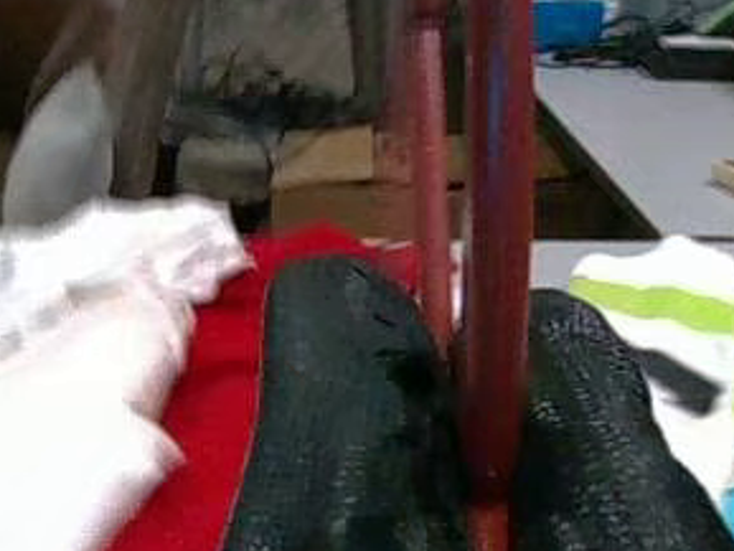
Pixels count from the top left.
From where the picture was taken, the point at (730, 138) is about 953 mm away.
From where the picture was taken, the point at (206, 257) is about 567 mm away.
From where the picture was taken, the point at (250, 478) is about 67 mm away.
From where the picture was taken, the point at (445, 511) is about 64 mm away.
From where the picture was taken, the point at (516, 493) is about 68 mm away.
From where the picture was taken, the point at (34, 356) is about 432 mm away.
